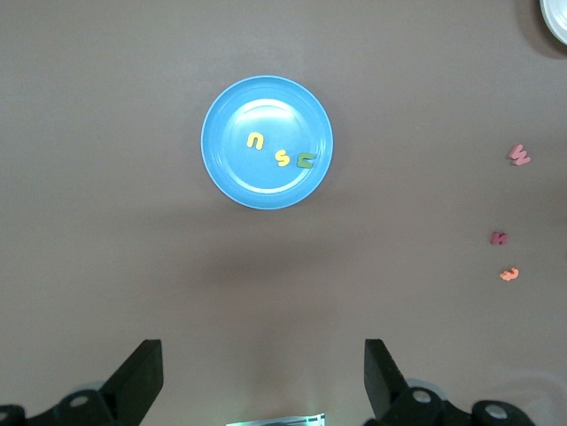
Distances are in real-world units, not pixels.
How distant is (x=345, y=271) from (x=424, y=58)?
0.37m

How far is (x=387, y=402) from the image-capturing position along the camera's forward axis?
11.6 centimetres

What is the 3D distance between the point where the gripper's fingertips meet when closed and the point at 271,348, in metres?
0.50

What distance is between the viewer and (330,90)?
20.77 inches

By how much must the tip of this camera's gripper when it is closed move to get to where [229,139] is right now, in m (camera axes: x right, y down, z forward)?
(-0.077, -0.180, 0.362)

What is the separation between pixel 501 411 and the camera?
94 mm

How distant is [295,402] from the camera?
0.66m

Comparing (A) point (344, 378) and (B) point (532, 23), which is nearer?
(B) point (532, 23)

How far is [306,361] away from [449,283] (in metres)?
0.30

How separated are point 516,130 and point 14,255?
84.6cm

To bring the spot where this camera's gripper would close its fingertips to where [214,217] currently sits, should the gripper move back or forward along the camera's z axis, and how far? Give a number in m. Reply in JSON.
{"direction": "forward", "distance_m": 0.395}

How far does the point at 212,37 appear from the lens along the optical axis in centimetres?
49.5

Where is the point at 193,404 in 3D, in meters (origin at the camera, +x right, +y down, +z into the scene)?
(-0.175, 0.353, 0.644)

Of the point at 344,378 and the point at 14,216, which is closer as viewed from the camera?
the point at 14,216

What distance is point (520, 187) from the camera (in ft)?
1.96

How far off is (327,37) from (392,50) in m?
0.10

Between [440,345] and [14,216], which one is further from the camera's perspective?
[440,345]

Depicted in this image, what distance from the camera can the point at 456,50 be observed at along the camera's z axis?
530 millimetres

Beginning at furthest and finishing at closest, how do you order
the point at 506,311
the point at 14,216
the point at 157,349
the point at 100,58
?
1. the point at 506,311
2. the point at 14,216
3. the point at 100,58
4. the point at 157,349

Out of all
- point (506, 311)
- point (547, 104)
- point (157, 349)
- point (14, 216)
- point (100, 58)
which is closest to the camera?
point (157, 349)

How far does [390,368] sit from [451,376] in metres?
0.69

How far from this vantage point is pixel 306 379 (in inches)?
25.70

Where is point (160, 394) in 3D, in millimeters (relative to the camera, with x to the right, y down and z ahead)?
(-233, 329, 632)

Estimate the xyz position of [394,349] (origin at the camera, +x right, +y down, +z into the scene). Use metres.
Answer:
(0.208, 0.253, 0.654)

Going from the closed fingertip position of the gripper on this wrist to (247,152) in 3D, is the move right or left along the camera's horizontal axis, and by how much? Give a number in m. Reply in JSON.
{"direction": "left", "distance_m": 0.050}

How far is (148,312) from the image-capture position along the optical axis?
589mm

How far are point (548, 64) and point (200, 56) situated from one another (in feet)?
1.81
